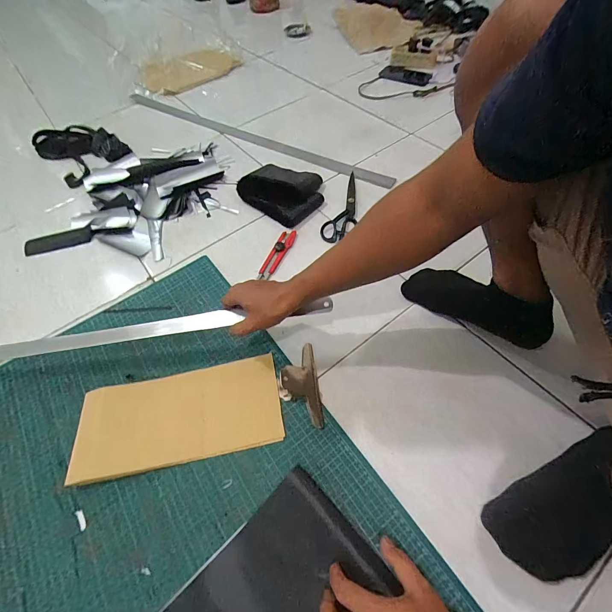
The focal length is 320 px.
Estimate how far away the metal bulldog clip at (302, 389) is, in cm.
52.0
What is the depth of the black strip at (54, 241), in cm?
75.2
